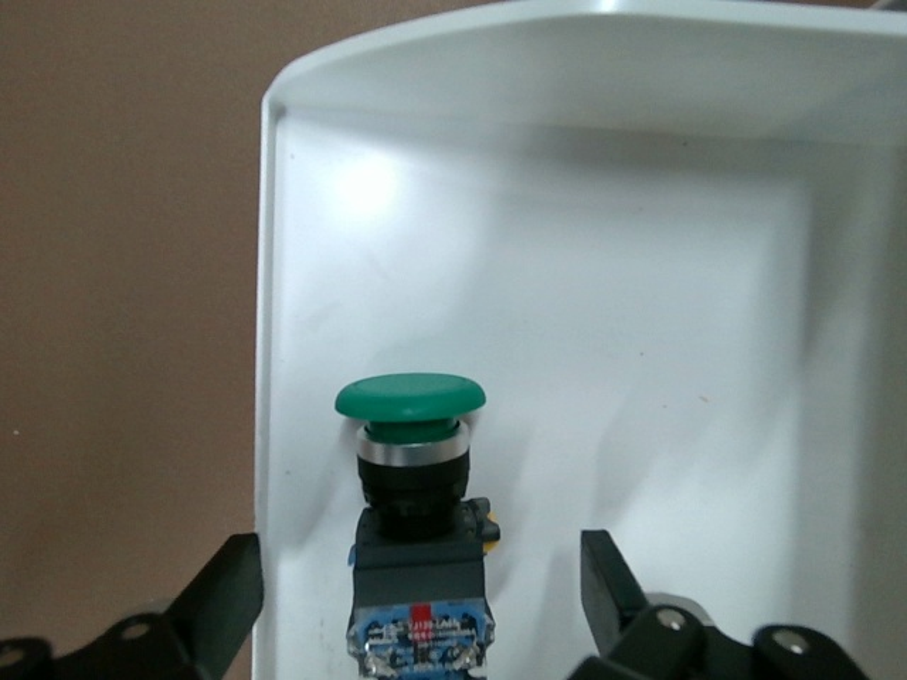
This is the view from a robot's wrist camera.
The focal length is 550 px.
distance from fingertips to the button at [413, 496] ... 3.8cm.
